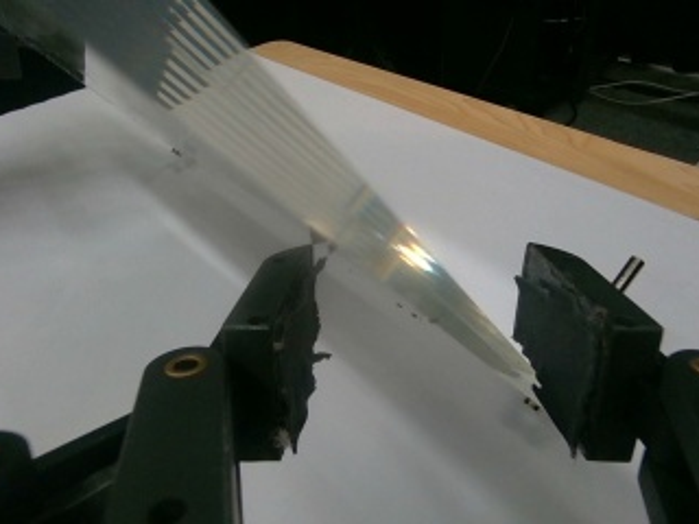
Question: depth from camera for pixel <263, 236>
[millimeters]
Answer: Somewhere near 292 millimeters.

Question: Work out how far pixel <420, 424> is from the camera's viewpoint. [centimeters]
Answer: Somewhere near 19.1 centimeters.

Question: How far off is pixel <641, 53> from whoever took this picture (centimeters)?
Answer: It's roughly 174.3 centimeters from the lens.

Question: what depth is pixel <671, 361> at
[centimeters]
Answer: I'd say 6.7 centimeters.

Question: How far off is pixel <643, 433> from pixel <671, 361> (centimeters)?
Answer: Just about 1.2 centimeters.

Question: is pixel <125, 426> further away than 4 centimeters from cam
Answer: yes

